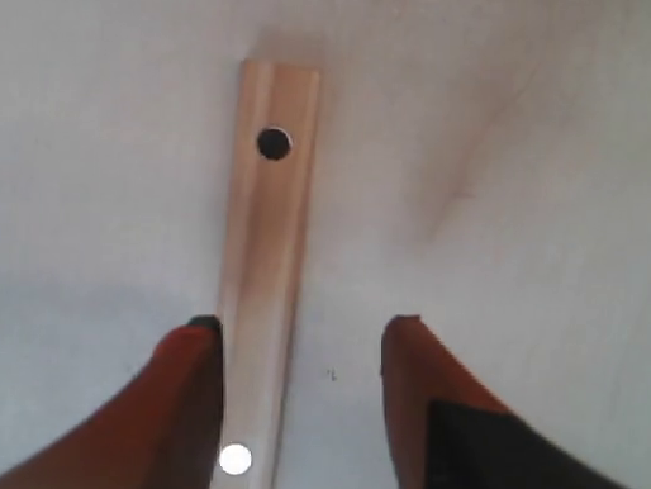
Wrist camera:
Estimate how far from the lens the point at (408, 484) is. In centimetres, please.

10.4

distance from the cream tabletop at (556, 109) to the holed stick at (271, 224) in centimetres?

7.4

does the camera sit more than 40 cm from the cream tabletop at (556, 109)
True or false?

false

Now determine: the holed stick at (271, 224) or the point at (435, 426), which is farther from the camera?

holed stick at (271, 224)

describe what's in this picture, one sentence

A blurry close-up of a tan, wood-coloured strip with a dark round spot near one end and a white round spot near the other, lying on a pale surface with two dark gripper fingers at the bottom of the view.

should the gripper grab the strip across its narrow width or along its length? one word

Width

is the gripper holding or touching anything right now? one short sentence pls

No, the fingers are open and don't appear to be holding anything.

